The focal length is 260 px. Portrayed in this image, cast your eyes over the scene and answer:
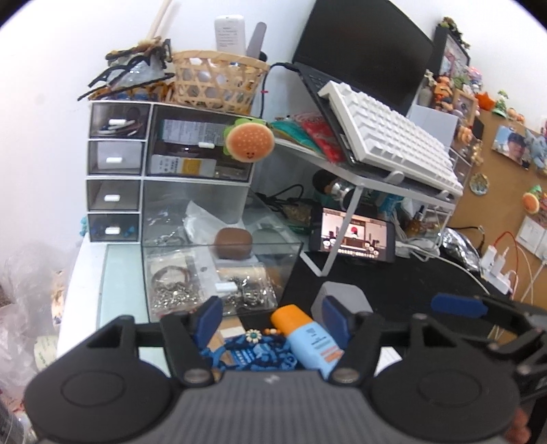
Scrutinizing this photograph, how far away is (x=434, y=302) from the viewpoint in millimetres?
177

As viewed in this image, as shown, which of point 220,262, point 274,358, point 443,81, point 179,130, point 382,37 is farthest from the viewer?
point 443,81

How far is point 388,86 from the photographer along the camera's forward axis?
45.2 centimetres

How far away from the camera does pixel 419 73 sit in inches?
17.83

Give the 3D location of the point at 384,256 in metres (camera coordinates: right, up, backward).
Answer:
(0.201, -0.028, -0.418)

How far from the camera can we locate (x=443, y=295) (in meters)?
0.17

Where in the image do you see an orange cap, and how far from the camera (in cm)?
(290, 319), 23.3 cm

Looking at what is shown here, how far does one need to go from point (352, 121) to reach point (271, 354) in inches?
10.71

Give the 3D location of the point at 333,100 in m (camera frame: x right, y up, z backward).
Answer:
(0.083, 0.188, -0.294)

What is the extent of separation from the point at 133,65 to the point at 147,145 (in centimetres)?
11.2

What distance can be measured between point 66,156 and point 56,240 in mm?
179

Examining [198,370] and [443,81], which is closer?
[198,370]

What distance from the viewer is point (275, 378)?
0.185 ft

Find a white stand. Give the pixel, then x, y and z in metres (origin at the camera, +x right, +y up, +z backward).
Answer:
[359,178], at (0.106, 0.075, -0.286)

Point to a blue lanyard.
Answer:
[253,355]

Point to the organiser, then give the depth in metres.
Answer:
[116,171], 0.257 metres

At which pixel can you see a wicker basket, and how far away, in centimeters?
[219, 79], 22.9 centimeters

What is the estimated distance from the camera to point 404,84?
1.519 feet

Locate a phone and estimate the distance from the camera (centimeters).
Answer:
[356, 236], 41.3 centimeters

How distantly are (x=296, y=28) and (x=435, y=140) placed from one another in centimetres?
37.4

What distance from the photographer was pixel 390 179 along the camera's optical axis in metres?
0.30

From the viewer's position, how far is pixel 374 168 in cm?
28.9

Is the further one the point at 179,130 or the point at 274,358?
the point at 179,130
